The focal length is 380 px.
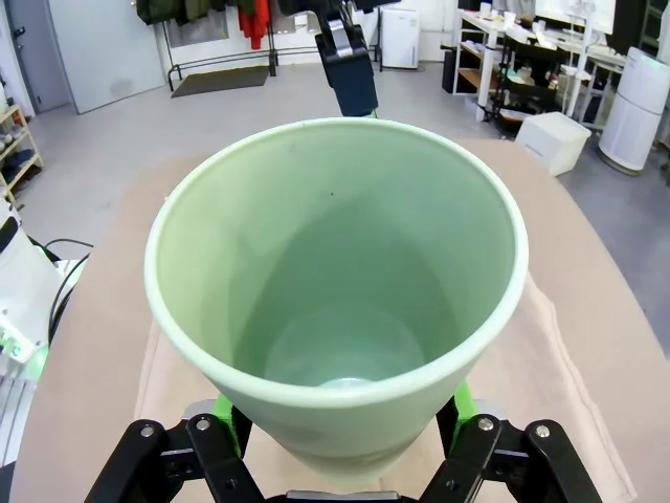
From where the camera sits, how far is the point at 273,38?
315.8 centimetres

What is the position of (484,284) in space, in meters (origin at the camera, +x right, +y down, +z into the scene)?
(0.039, 0.007, 0.097)

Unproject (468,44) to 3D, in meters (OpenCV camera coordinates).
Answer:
(0.972, -1.629, 2.439)

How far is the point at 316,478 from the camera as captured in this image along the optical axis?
0.215 meters

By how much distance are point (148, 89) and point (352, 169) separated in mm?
4013

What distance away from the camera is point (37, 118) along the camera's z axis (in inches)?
128.72

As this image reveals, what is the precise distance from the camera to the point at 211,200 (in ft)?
0.340

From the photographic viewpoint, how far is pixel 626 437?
0.211 m

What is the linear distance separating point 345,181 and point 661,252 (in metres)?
2.268

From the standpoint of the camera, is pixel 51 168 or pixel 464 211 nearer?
pixel 464 211

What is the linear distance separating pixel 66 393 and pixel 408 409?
0.327 m

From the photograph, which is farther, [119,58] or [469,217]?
[119,58]

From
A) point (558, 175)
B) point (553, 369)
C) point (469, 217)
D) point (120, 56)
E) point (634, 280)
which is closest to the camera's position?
point (469, 217)

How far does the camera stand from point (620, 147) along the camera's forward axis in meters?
2.035

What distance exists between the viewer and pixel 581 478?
0.067 metres

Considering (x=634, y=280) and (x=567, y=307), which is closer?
(x=567, y=307)

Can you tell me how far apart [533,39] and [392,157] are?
2610 mm

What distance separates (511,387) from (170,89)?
12.581ft

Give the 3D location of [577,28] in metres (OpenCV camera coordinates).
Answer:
(1.830, -1.781, 2.120)

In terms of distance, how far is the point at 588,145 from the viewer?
2.324 m

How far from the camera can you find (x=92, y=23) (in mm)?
2503

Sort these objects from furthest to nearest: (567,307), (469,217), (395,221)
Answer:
(567,307) > (395,221) > (469,217)

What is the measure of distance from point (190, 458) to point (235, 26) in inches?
150.42
